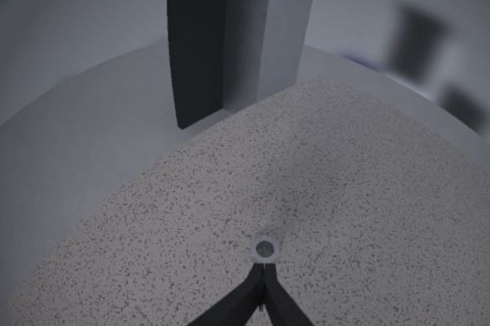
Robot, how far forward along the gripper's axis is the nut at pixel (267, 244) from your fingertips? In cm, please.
6.0
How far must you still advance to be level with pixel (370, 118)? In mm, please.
298
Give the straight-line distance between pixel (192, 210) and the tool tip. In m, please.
0.120
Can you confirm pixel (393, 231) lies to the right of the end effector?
yep
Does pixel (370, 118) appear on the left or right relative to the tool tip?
right
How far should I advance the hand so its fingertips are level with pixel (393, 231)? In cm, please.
10.1
